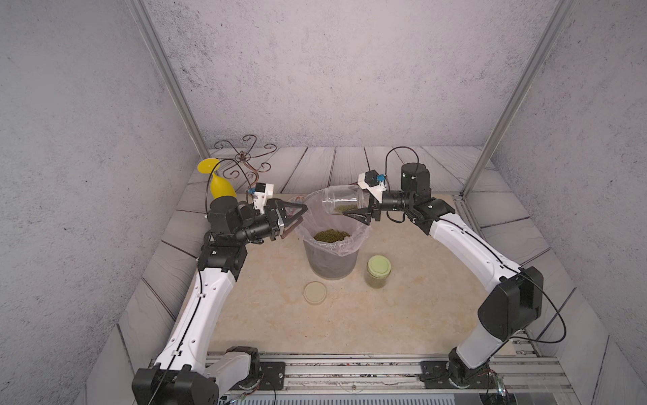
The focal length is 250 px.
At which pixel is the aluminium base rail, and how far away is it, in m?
(516, 372), 0.759 m
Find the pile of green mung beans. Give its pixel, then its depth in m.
(331, 235), 0.998 m
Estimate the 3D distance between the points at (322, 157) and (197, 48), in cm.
57.1
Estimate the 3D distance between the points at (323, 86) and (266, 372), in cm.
94.2
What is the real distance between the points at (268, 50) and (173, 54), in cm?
30.3
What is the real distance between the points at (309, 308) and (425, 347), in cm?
38.9
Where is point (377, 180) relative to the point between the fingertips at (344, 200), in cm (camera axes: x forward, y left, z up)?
-10.4, -7.6, 4.4
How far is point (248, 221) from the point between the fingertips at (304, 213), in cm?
14.3
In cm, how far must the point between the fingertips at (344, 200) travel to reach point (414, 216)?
20.4
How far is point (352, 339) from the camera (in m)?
0.818
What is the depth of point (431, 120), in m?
0.991
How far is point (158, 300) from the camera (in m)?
0.802
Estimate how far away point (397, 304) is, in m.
0.894
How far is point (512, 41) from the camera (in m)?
0.794
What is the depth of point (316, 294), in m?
0.895
